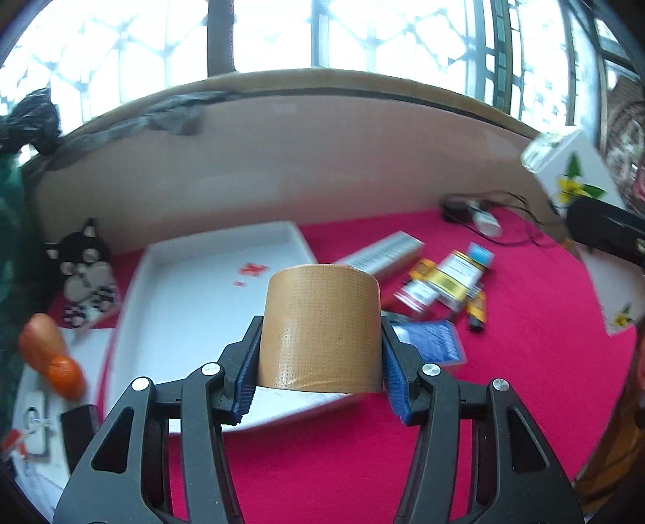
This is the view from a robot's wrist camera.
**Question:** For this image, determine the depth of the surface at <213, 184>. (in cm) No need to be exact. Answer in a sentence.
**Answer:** Seen from the camera, the surface at <213, 184> lies at a depth of 38 centimetres.

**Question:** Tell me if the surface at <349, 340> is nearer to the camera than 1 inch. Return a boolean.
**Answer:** False

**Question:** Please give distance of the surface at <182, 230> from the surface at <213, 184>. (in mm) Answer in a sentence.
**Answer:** The direct distance between the surface at <182, 230> and the surface at <213, 184> works out to 105 millimetres.

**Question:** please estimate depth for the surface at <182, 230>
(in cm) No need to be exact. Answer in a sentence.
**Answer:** Measured from the camera, the surface at <182, 230> is 40 centimetres away.

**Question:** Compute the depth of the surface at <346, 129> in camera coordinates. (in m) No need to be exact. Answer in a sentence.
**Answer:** The surface at <346, 129> appears at a camera distance of 0.39 metres.

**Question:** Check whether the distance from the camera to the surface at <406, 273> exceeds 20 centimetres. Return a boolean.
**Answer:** True

